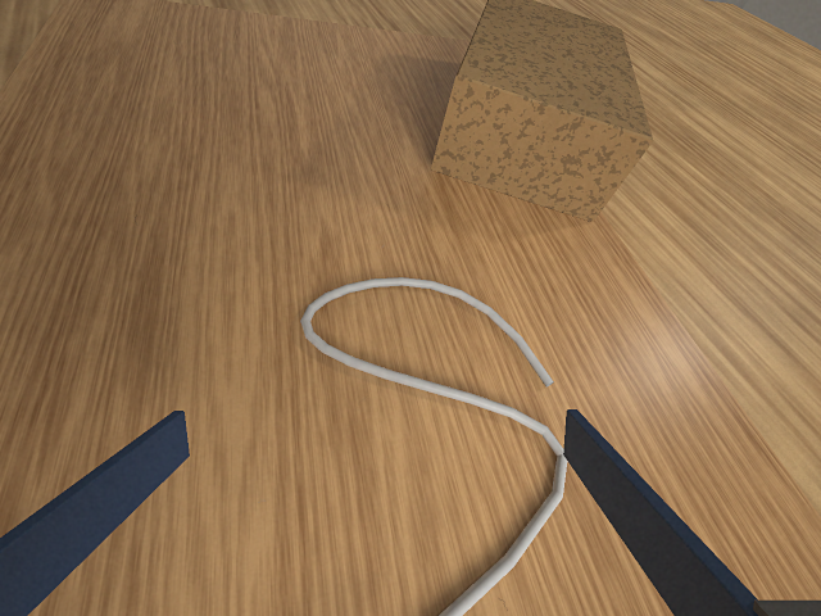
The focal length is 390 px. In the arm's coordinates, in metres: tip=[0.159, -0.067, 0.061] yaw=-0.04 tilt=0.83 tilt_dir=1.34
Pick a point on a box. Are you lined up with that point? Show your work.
Box: at (544, 109)
Where the gripper would land if lowered straight down: (365, 460)
Offset right in the picture ≈ 0.070 m
Offset up in the picture ≈ 0.151 m
Picture right, in the arm's axes = (cos(yaw), sin(yaw)) = (cos(-0.04), sin(-0.04)) = (0.999, -0.040)
Picture up, in the arm's axes = (-sin(yaw), cos(yaw)) = (0.040, 0.999)
Move = offset right · picture right + offset up · picture up = 0.070 · (0.999, -0.040) + 0.151 · (0.040, 0.999) = (0.076, 0.148) m
New position = tip + move = (0.159, -0.067) + (0.076, 0.148) = (0.235, 0.081) m
Length of the move = √(0.076² + 0.148²) = 0.166 m
Lined up (within 0.02 m)? 0.166 ≥ 0.02, so no
